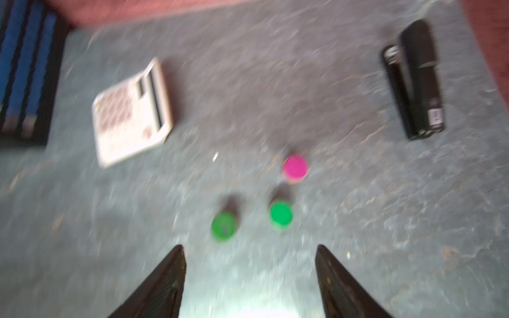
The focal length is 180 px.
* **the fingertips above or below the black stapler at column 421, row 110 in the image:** below
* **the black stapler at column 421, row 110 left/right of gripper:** right
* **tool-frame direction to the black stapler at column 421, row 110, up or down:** up
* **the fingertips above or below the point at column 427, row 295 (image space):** above
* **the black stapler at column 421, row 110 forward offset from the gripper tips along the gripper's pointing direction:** 18.4 centimetres
